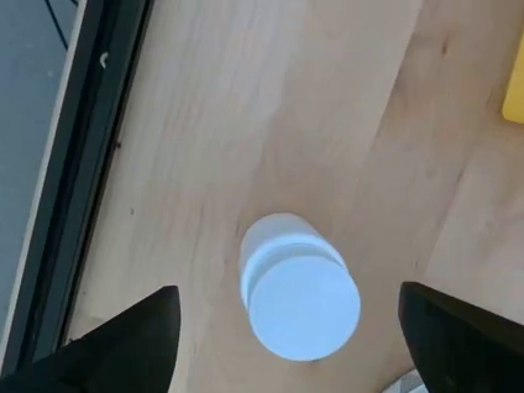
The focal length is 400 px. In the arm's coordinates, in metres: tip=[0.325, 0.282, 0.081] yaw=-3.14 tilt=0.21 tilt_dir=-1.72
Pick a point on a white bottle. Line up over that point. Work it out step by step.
White bottle: at (300, 294)
Spot straight below the gripper: (283, 284)
Error right in the image ~ 0.006 m
Error up in the image ~ -0.004 m
Image right, in the arm's axes = (cos(yaw), sin(yaw)) = (cos(-3.14), sin(-3.14)) = (-1.000, -0.002)
Image up, in the arm's axes = (-sin(yaw), cos(yaw)) = (0.002, -1.000)
Move = error right * image right + error up * image up = 0.006 * (-1.000, -0.002) + (-0.004) * (0.002, -1.000) = (-0.006, 0.004) m
Goal = tip + move = (0.325, 0.282) + (-0.006, 0.004) = (0.319, 0.286) m
Length of the move = sqrt((-0.006)**2 + 0.004**2) = 0.007 m
Lined up already (within 0.02 m)? 0.007 < 0.02, so yes
